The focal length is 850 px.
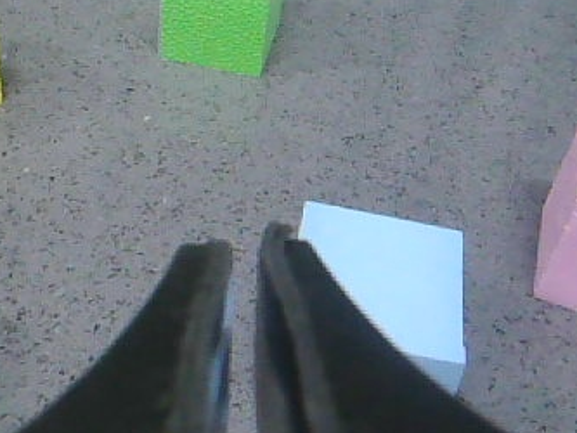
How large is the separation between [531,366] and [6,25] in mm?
342

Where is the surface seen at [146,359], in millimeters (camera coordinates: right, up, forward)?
(-14, -14, 86)

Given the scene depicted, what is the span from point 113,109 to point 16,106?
5.1 cm

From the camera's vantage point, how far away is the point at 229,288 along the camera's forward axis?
0.110 meters

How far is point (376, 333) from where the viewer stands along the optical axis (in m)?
0.094

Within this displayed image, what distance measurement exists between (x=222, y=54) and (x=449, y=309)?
0.748ft

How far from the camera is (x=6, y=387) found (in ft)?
1.083

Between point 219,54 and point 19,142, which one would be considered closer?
point 19,142

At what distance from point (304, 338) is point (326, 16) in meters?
0.464

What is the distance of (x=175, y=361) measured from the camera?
0.085 meters

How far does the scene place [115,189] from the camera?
1.337 feet

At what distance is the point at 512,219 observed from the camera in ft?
1.391

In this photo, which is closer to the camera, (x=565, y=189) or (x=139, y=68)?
(x=565, y=189)

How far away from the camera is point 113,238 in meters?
0.386

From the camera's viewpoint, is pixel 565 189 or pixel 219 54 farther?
pixel 219 54

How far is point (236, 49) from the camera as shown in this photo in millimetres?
469

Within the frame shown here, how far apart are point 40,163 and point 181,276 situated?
32.7cm

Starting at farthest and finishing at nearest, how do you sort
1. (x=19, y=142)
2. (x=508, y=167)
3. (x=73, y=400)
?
(x=508, y=167) → (x=19, y=142) → (x=73, y=400)

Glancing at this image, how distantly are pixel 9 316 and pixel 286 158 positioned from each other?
0.158 meters

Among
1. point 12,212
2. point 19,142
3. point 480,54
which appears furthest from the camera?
point 480,54

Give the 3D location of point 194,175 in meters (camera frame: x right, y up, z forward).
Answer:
(-0.046, 0.020, 0.420)

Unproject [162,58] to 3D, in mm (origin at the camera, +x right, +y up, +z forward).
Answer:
(-73, 91, 483)

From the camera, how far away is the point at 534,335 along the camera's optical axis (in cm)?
37.7
